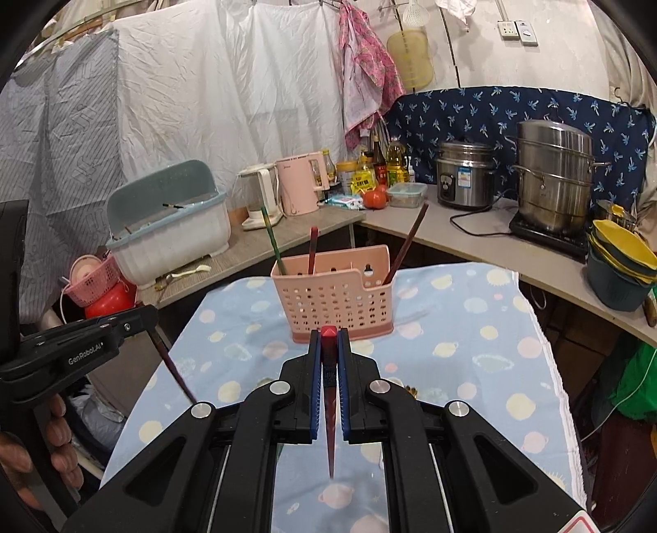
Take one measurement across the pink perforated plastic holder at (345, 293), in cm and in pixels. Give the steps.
Real span ≈ 18.0 cm
Edges: (281, 302), (391, 289)
Span in the image = √((391 − 281)² + (302 − 289)²) = 111 px
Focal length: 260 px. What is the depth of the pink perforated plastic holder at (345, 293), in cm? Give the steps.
Depth = focal length × real span ÷ span in the image = 260 × 18.0 ÷ 111 = 42.2 cm
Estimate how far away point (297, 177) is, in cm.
90.8
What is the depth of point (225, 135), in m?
0.830
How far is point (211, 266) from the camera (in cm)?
69.0
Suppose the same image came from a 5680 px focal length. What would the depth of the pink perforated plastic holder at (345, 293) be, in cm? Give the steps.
Depth = focal length × real span ÷ span in the image = 5680 × 18.0 ÷ 111 = 921.1 cm
